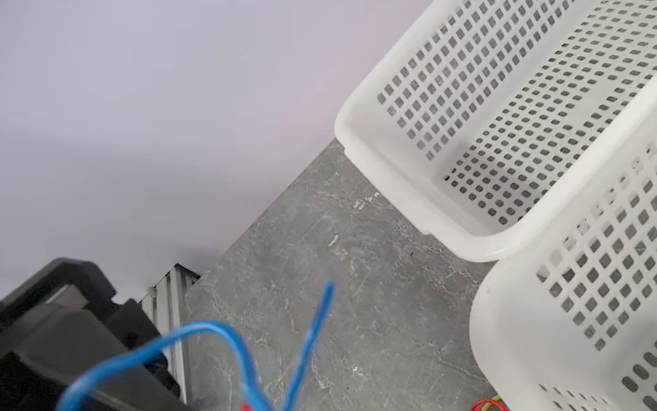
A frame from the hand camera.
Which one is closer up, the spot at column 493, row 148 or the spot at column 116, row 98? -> The spot at column 493, row 148.
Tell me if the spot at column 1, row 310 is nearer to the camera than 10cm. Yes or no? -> No.
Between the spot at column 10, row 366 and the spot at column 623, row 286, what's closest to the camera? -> The spot at column 10, row 366.
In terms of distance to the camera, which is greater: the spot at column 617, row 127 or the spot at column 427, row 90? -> The spot at column 427, row 90.
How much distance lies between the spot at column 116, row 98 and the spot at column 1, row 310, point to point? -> 48.4cm.
